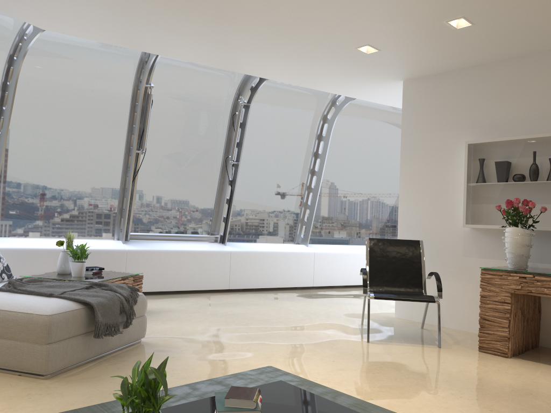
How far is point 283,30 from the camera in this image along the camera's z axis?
454 centimetres

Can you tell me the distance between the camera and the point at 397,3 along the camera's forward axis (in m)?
3.89

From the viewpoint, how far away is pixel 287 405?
2279 millimetres

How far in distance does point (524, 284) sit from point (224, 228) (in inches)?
182

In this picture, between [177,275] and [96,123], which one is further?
[177,275]

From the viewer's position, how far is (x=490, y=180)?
4.88 metres

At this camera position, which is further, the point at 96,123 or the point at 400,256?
the point at 96,123

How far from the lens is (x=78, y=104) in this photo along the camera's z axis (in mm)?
6143

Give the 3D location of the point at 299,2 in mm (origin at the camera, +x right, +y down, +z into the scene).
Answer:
(203, -1690, 3959)

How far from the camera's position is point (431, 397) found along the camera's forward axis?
305 cm

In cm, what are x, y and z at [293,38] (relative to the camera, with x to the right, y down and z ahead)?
(18, -166, 471)

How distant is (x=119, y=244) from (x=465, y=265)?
441 cm

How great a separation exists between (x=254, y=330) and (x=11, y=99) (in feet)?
12.7

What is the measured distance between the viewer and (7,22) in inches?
207

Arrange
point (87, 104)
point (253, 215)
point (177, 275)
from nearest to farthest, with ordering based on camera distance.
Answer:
point (87, 104) < point (177, 275) < point (253, 215)

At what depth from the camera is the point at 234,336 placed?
4.42 metres

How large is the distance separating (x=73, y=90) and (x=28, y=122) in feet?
2.24

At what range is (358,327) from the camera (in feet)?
16.6

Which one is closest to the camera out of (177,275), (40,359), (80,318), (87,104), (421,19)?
(40,359)

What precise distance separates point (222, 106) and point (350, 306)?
134 inches

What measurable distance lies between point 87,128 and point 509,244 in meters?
5.17

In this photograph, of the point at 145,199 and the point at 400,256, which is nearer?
the point at 400,256

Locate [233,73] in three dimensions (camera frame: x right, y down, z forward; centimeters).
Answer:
(-59, -187, 672)
